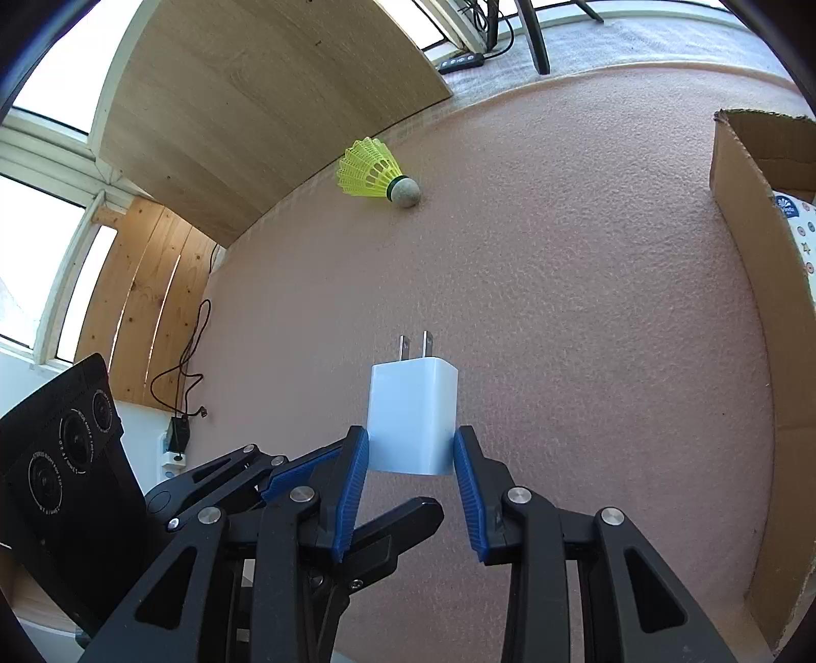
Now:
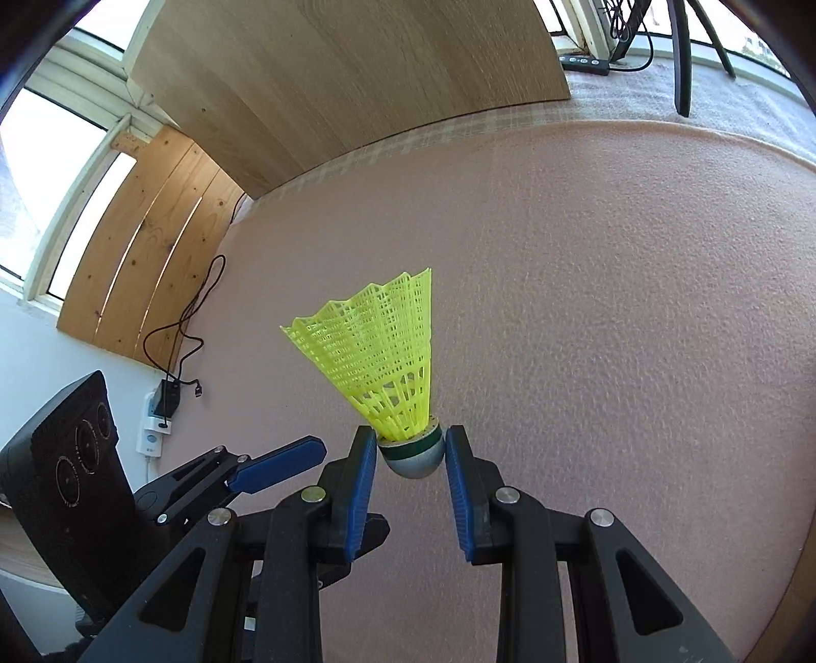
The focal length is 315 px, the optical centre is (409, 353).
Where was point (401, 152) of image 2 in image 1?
[332, 179]
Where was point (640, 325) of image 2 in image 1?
[507, 238]
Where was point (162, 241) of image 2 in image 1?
[152, 297]
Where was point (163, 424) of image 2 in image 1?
[178, 456]
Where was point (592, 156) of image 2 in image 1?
[464, 135]
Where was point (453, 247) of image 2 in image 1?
[371, 235]
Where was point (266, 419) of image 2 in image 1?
[260, 411]
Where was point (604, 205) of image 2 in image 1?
[473, 168]
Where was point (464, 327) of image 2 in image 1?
[383, 286]
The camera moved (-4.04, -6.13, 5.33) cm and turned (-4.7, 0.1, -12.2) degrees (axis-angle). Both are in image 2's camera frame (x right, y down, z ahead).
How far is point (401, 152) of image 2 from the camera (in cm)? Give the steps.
Same point in image 1: (332, 179)
Lens distortion: too large to triangulate
Estimated depth ≈ 29.2 cm
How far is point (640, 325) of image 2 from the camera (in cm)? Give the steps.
Same point in image 1: (507, 238)
Lens distortion: too large to triangulate
Estimated depth ≈ 13.3 cm
